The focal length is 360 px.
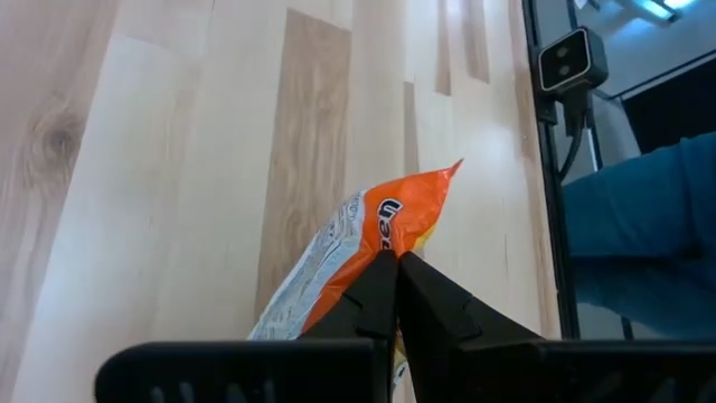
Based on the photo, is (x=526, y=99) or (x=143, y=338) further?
(x=526, y=99)

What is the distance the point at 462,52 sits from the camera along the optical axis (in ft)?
1.003

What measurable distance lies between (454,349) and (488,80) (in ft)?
0.988

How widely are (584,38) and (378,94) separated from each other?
19.4 cm

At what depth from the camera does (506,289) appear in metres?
0.258

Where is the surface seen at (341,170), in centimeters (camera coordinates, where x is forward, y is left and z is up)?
(22.1, 1.2, 2.1)

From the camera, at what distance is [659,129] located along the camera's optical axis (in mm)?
1489

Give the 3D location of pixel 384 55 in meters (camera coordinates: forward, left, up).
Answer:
(0.262, -0.016, 0.108)

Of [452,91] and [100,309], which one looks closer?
[100,309]

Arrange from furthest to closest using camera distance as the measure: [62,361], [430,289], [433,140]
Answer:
[433,140] > [62,361] > [430,289]

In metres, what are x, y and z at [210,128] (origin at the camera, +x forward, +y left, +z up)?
(0.190, 0.079, 0.040)

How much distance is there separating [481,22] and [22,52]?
1.071 ft

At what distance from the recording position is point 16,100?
154 mm

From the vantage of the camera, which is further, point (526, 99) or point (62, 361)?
point (526, 99)

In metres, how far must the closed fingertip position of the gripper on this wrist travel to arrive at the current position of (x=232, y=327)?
0.101

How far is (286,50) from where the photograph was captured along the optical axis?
22.4 centimetres

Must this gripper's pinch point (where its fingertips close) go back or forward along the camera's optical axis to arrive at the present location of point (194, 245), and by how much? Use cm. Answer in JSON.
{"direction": "forward", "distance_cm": 6.2}

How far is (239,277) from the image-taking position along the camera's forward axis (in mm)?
178

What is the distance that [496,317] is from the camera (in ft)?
0.216

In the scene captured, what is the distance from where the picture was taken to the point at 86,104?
0.543ft

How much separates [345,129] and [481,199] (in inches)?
4.59

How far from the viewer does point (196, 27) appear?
200 millimetres

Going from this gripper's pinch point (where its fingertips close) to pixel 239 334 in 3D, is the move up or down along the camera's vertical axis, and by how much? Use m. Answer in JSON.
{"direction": "down", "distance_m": 0.042}

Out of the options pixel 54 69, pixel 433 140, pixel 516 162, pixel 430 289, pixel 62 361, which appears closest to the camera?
pixel 430 289

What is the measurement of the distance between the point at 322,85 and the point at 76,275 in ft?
0.535

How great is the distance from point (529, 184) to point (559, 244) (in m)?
0.056

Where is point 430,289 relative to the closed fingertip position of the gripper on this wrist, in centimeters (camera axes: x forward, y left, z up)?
(-3.2, -0.5, 0.1)
